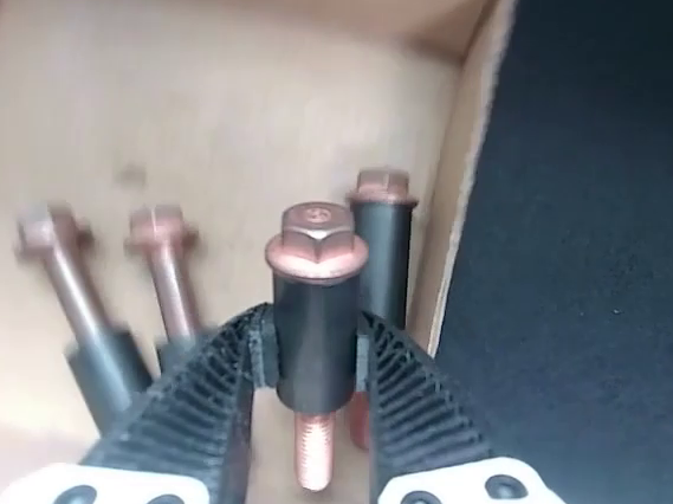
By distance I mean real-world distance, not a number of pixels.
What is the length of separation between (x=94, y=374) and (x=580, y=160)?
0.162m

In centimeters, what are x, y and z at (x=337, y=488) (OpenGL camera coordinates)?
(0.0, -7.1, -16.3)

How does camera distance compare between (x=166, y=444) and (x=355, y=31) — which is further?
(x=355, y=31)

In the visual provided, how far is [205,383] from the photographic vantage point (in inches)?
3.79

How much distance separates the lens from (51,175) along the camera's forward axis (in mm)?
176

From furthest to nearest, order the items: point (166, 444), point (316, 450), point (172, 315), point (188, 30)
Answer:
point (188, 30) → point (172, 315) → point (316, 450) → point (166, 444)

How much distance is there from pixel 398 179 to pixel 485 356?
6.2 centimetres

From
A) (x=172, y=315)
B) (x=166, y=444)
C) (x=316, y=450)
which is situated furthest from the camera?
(x=172, y=315)

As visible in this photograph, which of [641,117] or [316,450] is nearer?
[316,450]

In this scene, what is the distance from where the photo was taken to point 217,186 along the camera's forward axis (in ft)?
0.578

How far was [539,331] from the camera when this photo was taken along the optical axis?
0.552 ft

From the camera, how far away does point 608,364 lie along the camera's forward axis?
6.55 inches

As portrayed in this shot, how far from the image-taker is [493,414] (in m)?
0.166

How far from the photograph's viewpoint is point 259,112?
0.178 metres

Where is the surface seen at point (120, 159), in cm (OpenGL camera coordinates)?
(-7.2, 3.1, -17.8)

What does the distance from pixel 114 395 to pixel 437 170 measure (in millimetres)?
117

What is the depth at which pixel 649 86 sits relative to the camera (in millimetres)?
174

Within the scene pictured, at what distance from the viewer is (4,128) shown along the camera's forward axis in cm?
17.3

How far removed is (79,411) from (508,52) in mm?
179

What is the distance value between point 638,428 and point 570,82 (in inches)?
4.43

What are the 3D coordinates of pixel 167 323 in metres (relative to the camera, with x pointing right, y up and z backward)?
(-0.050, -0.021, -0.160)

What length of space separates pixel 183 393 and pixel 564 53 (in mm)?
161

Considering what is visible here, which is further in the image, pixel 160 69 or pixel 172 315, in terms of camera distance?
pixel 160 69
